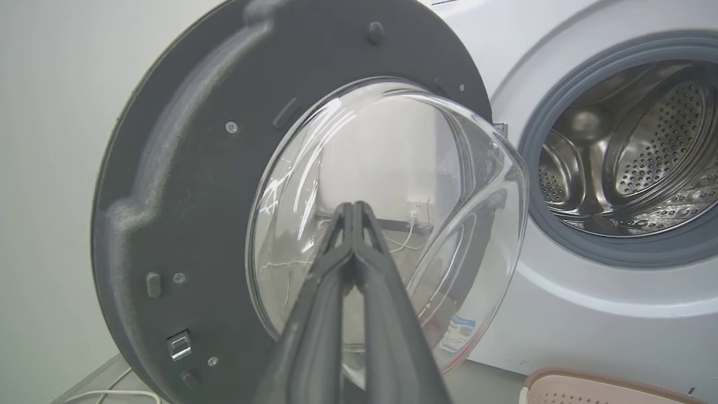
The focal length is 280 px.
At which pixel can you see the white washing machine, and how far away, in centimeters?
[596, 316], 48.4 centimeters

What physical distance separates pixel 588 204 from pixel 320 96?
34.05 inches

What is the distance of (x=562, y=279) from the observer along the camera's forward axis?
503 millimetres

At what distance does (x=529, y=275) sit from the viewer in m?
0.513

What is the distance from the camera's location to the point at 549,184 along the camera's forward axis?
2.597ft

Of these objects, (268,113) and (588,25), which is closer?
(268,113)

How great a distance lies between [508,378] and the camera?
2.038 feet

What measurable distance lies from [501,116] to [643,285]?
36.2cm

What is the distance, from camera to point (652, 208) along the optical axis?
670 millimetres

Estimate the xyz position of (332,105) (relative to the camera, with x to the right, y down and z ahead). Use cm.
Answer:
(-2.1, -7.6, 22.1)

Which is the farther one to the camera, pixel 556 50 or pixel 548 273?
pixel 548 273

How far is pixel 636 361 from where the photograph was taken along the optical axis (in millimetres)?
482

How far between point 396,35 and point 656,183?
825 mm

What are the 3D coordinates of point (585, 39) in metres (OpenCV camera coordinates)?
(0.310, -0.223, 0.367)

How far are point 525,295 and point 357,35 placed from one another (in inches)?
20.90

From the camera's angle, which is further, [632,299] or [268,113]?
[632,299]

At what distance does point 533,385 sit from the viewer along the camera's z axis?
464 mm

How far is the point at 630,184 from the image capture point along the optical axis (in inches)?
27.81

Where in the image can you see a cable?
[130,392]
